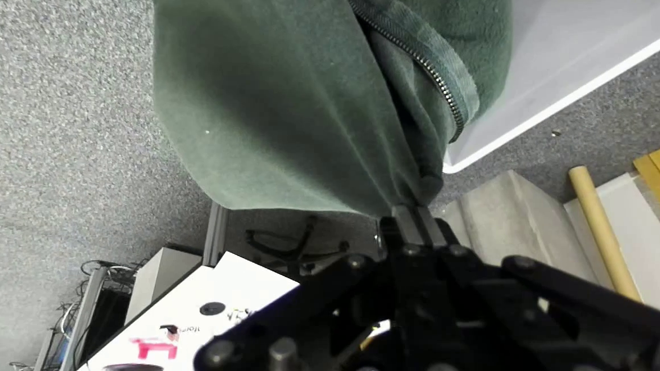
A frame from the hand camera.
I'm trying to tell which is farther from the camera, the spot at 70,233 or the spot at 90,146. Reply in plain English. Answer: Between the spot at 70,233 and the spot at 90,146, the one lying at greater depth is the spot at 70,233.
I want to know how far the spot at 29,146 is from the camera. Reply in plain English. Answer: In this image, the depth of the spot at 29,146 is roughly 1.57 metres.
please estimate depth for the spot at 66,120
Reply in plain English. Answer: The spot at 66,120 sits 1.46 metres from the camera.
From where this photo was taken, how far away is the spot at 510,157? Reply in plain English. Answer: The depth of the spot at 510,157 is 1.77 metres.
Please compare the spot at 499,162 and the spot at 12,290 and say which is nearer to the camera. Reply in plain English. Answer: Of the spot at 499,162 and the spot at 12,290, the one in front from the camera's view is the spot at 499,162.
